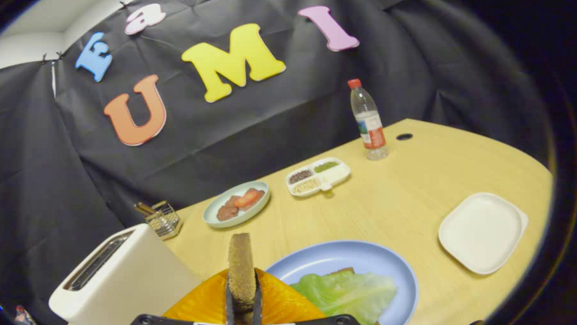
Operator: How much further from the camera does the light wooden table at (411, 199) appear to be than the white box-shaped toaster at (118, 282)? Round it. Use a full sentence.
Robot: The additional distance from the camera to the light wooden table at (411, 199), beyond the white box-shaped toaster at (118, 282), is 20 cm.
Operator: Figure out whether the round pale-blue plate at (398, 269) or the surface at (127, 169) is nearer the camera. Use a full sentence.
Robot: Looking at the surface at (127, 169) and the round pale-blue plate at (398, 269), what sits nearer the lens is the round pale-blue plate at (398, 269).
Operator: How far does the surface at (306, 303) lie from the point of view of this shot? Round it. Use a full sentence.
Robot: The z-distance from the camera to the surface at (306, 303) is 8 cm.
